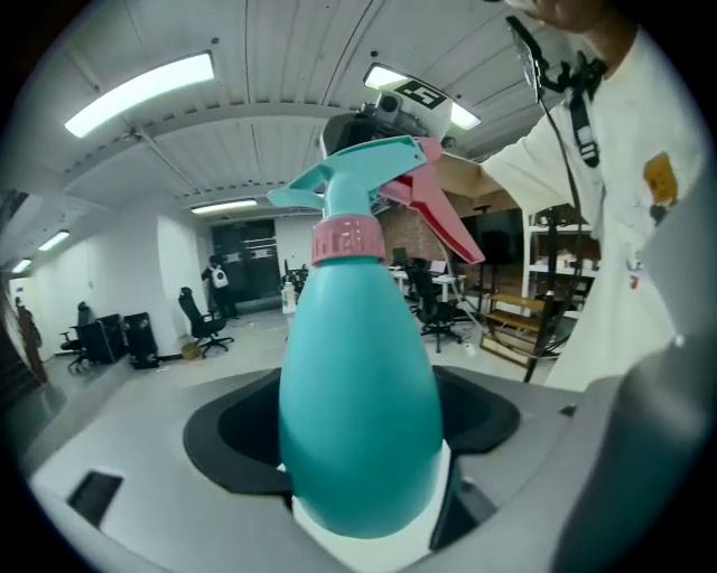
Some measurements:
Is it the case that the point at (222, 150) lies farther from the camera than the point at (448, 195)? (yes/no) No.
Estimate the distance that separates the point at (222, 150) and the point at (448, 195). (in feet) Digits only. 13.0
